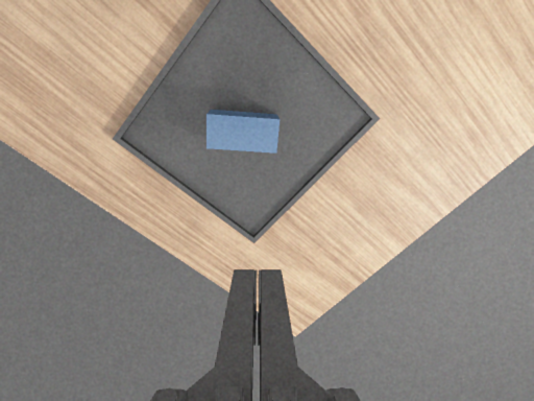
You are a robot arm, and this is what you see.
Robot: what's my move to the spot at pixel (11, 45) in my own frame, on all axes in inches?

Left by 10.4 in, up by 4.0 in, forward by 10.8 in.

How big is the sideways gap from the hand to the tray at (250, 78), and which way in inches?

Left by 0.4 in.

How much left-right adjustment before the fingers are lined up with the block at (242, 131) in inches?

Left by 0.7 in.

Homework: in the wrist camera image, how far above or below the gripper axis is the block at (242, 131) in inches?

Up by 0.6 in.

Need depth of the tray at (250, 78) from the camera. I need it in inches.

14.0 in.

